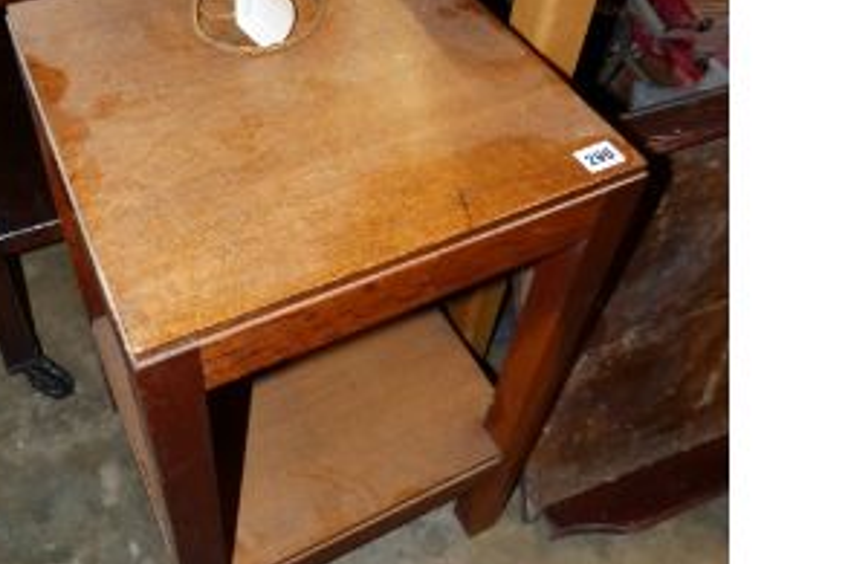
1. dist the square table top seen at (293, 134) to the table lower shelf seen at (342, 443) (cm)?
They're about 35 centimeters apart.
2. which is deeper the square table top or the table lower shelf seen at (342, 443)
The table lower shelf is deeper.
